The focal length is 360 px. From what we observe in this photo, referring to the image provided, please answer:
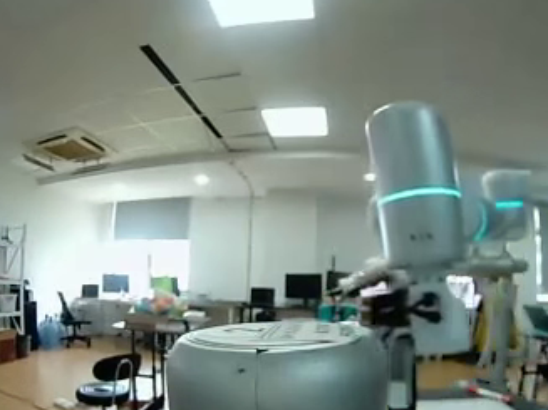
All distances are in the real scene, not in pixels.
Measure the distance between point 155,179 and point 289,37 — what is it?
10.981 feet

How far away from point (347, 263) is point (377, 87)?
2.729m

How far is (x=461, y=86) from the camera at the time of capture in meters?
2.539

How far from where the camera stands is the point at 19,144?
11.408 ft

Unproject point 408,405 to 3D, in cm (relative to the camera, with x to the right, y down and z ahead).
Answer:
(16.8, 24.3, 36.5)

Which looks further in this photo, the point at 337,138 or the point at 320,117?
the point at 337,138

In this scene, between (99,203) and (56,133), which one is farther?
(99,203)

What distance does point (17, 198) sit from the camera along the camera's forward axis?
164.96 inches

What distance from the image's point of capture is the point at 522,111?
2638mm

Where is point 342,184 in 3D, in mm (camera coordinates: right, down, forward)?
(988, -309, 5111)

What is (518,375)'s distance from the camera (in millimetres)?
2281

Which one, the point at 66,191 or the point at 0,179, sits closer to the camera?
the point at 0,179

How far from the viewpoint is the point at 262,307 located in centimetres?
463.6

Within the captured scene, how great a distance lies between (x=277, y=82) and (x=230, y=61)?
472 mm

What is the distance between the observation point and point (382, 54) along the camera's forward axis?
7.699 ft

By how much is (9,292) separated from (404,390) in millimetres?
5171

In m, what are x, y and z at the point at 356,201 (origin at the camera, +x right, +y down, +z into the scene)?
(1.172, -0.068, 5.032)

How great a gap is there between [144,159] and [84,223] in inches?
76.89

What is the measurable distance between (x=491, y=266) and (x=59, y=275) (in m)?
5.551

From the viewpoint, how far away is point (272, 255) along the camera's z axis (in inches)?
196.08

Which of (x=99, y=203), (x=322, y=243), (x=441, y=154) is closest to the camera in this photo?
(x=441, y=154)

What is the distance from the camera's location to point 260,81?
9.260ft

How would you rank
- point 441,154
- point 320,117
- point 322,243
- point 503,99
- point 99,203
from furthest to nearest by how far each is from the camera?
point 99,203 → point 322,243 → point 320,117 → point 503,99 → point 441,154
